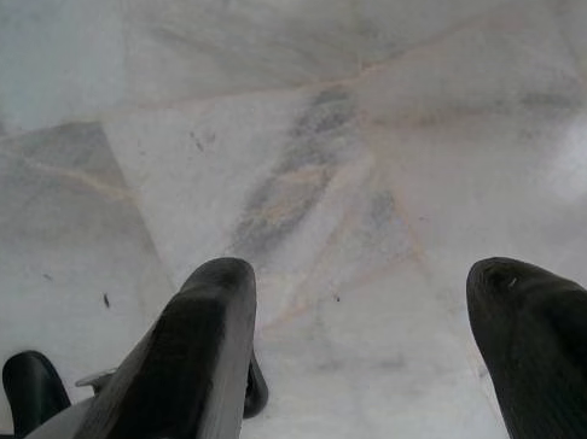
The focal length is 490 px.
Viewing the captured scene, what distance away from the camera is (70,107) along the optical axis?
2.159ft

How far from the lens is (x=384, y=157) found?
2.228ft

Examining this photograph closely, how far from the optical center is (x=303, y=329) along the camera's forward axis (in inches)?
25.80

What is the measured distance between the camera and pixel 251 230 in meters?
0.659

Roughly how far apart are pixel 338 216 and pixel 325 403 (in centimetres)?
25.4

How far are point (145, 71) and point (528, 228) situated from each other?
57.4 cm

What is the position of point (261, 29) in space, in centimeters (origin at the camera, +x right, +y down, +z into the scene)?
(-4.3, -25.9, 67.8)

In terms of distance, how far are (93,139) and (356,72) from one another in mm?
368

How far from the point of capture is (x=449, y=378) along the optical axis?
0.667m

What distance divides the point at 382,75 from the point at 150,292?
0.434 meters

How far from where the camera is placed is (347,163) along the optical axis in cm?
67.4

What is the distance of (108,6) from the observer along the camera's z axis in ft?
2.192

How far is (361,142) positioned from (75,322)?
456mm

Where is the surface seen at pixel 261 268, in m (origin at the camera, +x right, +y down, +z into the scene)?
(-0.043, 0.067, 0.657)

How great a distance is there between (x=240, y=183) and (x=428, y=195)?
0.259 metres

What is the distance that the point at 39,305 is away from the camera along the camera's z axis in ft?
2.128

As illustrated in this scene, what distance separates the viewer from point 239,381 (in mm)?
84

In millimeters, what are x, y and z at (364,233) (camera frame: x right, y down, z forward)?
(97, 20, 670)
